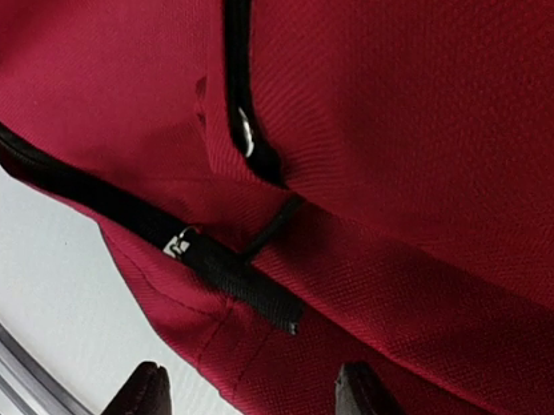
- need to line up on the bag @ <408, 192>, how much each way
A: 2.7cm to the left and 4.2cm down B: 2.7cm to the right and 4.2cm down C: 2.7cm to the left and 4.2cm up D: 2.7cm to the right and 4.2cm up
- D
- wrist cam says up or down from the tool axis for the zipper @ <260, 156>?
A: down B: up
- B
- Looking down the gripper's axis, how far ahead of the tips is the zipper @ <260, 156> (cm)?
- 2.8cm.
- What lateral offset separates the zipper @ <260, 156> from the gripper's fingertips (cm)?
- 0.2cm to the left.
